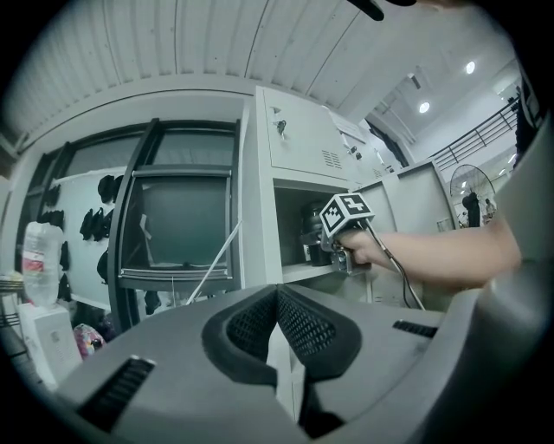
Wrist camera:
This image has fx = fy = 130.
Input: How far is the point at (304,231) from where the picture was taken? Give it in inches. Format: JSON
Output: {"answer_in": 15.5}
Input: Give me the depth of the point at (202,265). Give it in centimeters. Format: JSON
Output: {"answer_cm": 95.1}
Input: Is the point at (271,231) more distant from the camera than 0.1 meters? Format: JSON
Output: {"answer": true}
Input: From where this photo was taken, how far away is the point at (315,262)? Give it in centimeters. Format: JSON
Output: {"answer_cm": 36.1}
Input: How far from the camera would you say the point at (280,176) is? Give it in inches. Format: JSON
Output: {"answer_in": 11.9}
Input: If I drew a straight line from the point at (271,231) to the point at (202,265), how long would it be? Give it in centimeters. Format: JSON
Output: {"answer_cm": 97.5}
